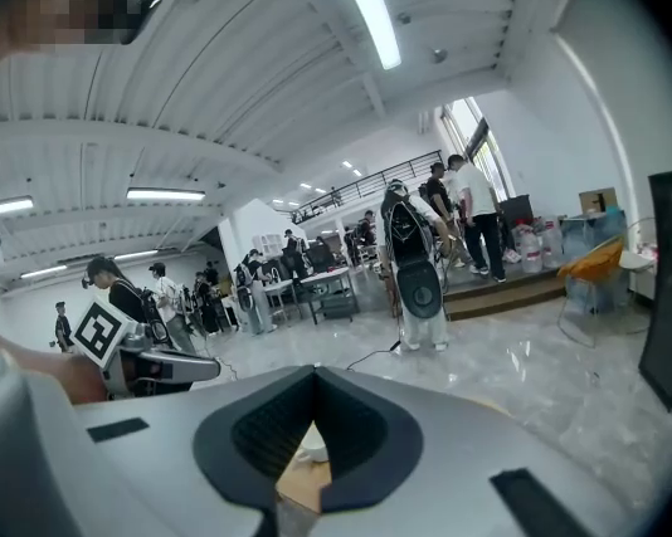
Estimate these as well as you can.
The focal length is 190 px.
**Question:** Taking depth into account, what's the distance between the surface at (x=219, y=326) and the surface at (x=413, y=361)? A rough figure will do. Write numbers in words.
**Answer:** fourteen feet

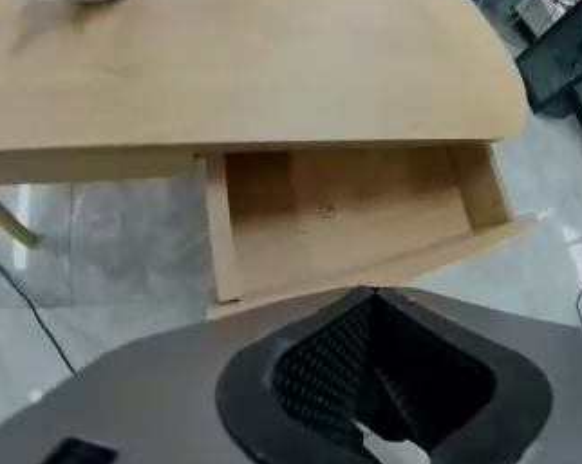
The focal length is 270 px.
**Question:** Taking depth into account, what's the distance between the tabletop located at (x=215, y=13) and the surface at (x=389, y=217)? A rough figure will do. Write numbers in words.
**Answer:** one foot

